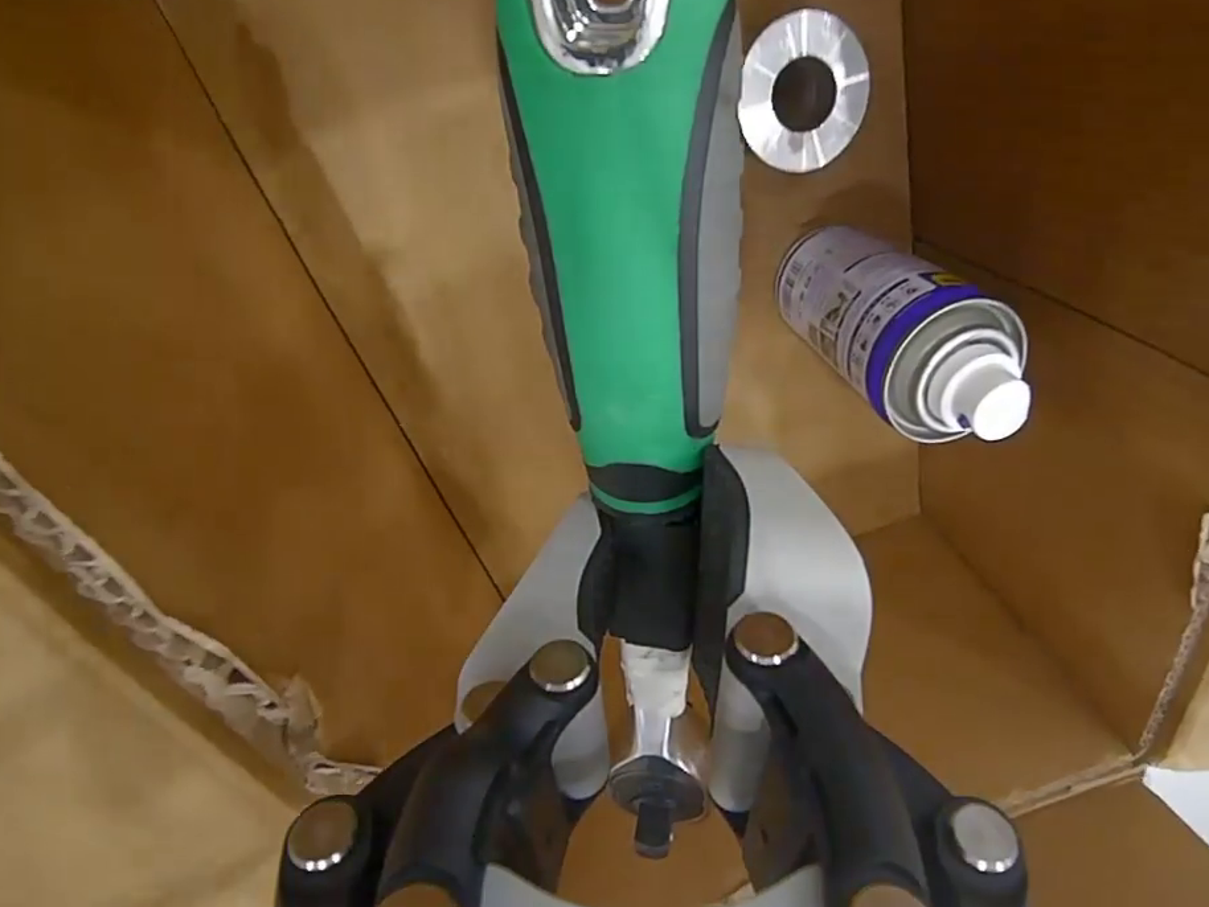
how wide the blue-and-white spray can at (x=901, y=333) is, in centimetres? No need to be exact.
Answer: Something like 5 cm.
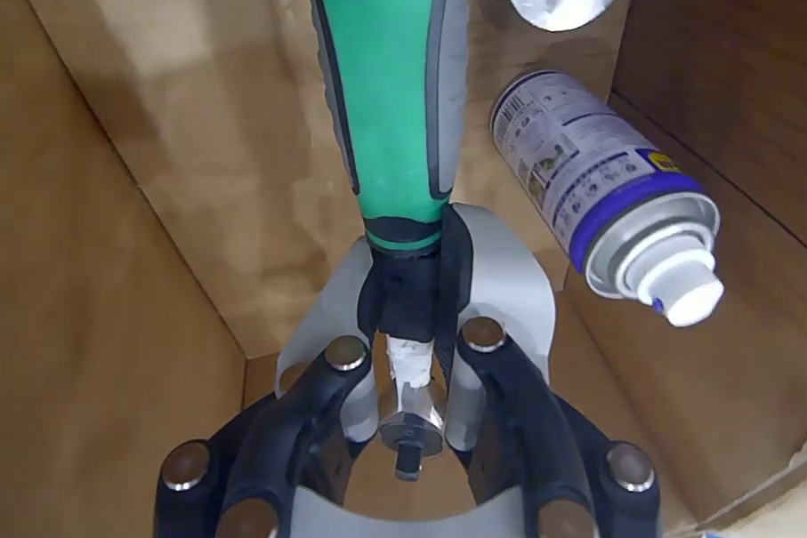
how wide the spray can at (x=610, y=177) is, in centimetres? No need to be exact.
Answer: Something like 5 cm.
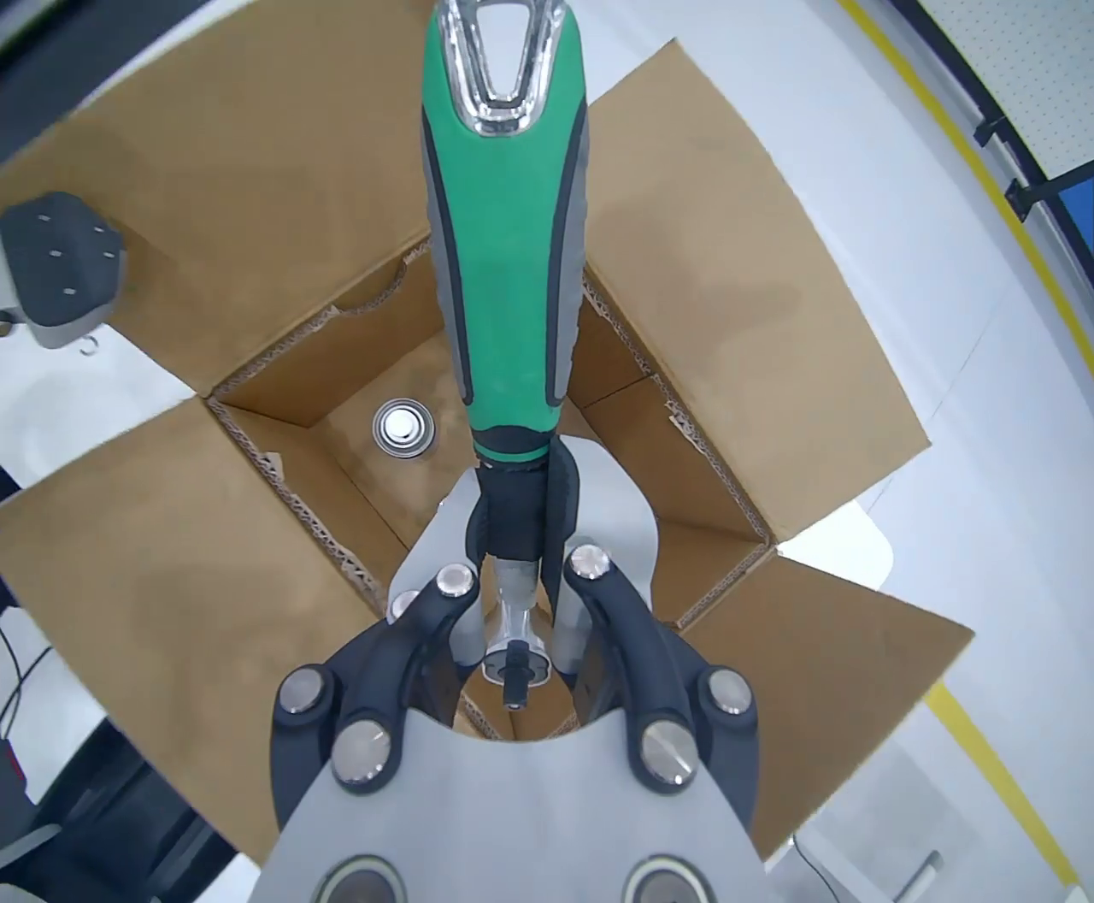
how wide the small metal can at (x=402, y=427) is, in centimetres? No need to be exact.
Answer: Something like 4 cm.
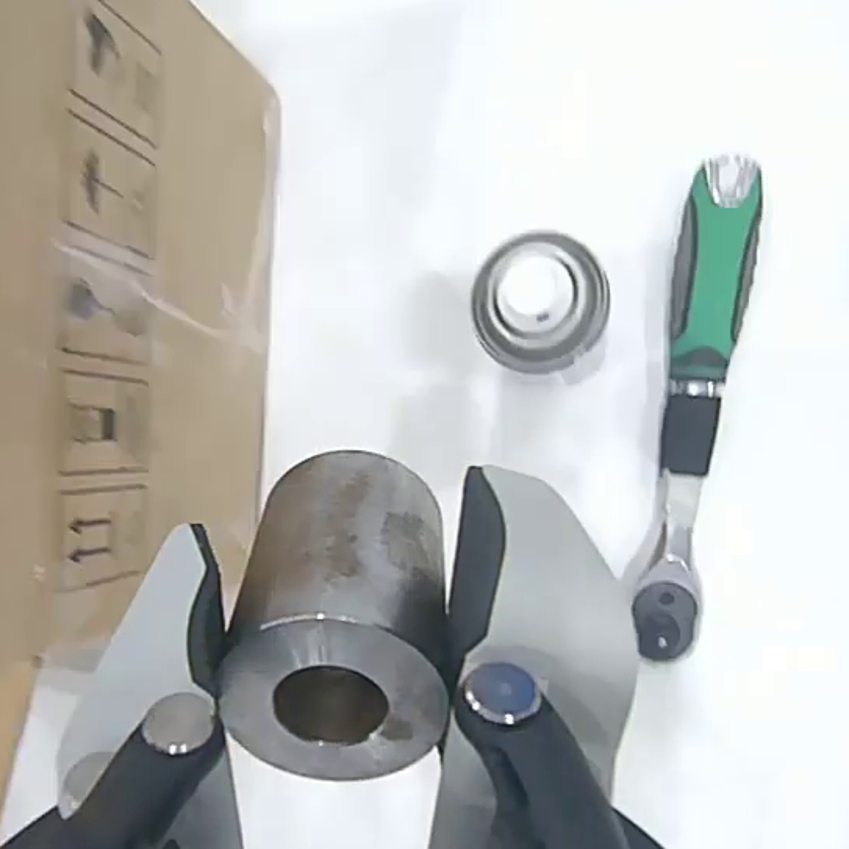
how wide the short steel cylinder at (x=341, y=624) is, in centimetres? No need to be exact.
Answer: Something like 3 cm.
